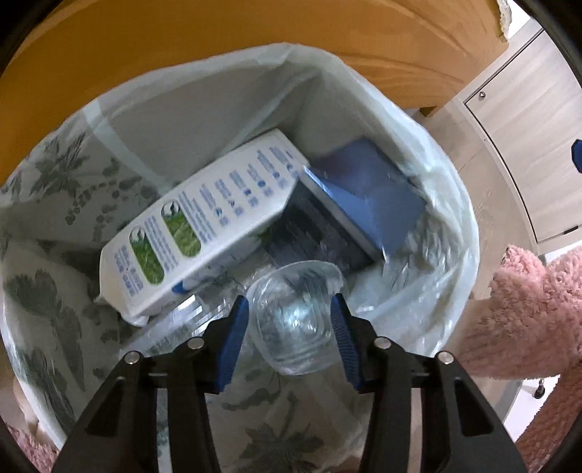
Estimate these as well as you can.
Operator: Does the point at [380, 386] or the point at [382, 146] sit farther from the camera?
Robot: Of the pair the point at [380, 386] and the point at [382, 146], the one farther out is the point at [382, 146].
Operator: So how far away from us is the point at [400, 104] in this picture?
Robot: From the viewpoint of this photo, the point at [400, 104] is 32.1 centimeters away.
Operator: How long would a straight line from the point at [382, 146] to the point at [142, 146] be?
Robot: Straight-line distance, the point at [382, 146] to the point at [142, 146]: 14.2 centimeters.
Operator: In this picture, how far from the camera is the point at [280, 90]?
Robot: The camera sees the point at [280, 90] at a depth of 12.6 centimeters.
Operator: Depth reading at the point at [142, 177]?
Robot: The camera sees the point at [142, 177] at a depth of 12.4 centimeters.
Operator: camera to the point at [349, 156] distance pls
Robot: The estimated depth of the point at [349, 156] from the camera is 10.3 centimeters.
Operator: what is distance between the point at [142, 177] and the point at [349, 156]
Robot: Measured point to point, the point at [142, 177] and the point at [349, 156] are 13.2 centimeters apart.
